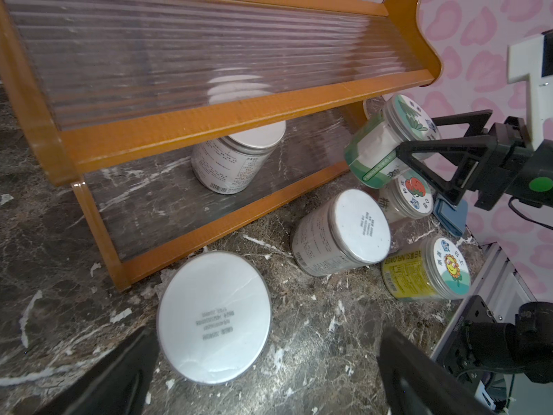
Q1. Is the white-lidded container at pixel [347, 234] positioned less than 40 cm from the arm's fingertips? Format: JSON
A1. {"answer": true}

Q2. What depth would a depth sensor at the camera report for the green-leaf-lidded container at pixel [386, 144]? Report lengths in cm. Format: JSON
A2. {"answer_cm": 28.2}

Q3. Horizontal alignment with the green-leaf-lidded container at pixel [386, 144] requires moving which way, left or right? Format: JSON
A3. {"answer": "right"}

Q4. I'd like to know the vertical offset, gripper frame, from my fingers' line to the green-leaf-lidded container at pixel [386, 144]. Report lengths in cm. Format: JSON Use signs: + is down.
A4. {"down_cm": -2.4}

